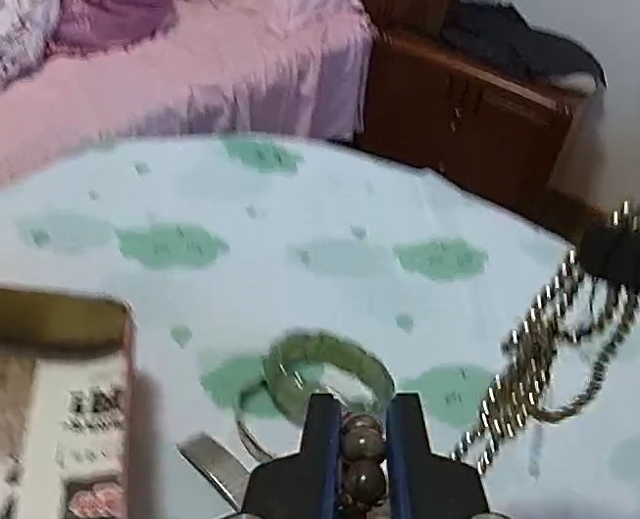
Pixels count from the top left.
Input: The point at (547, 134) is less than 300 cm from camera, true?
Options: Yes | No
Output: Yes
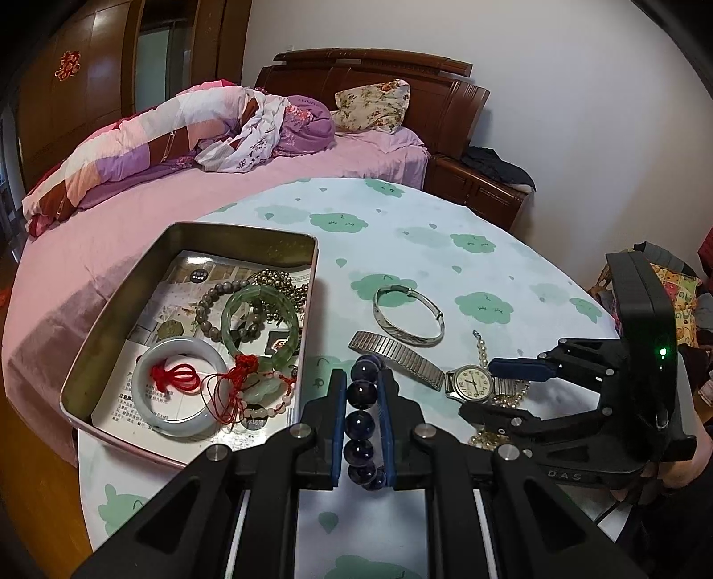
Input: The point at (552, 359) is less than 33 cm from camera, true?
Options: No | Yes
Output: Yes
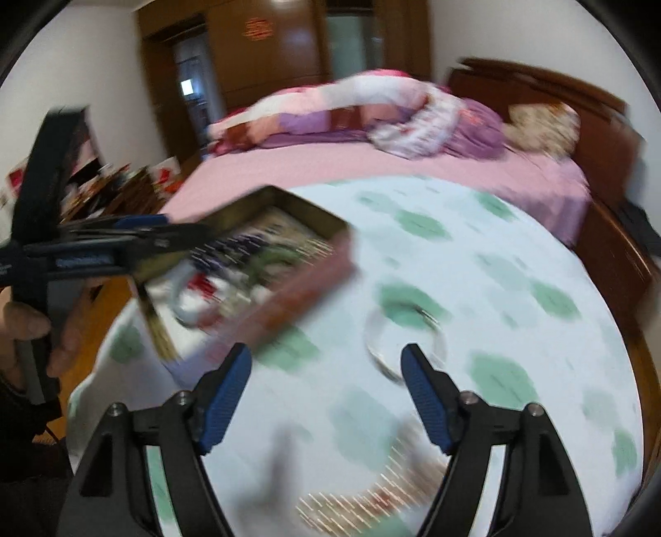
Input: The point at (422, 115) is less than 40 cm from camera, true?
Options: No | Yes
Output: No
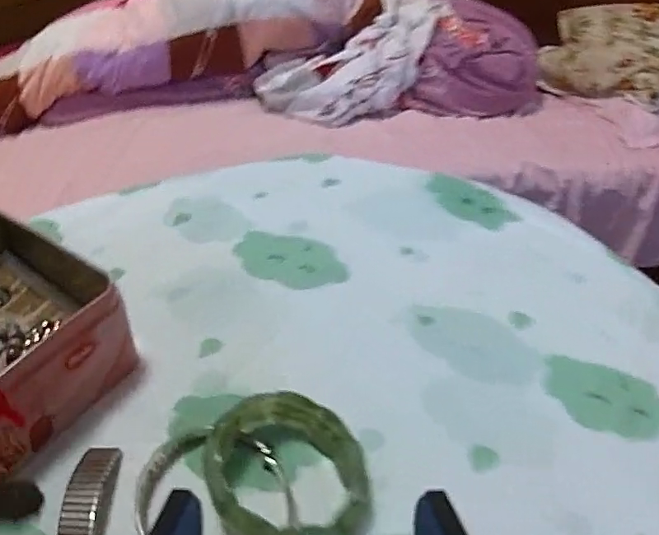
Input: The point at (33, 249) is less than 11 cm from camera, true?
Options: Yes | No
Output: No
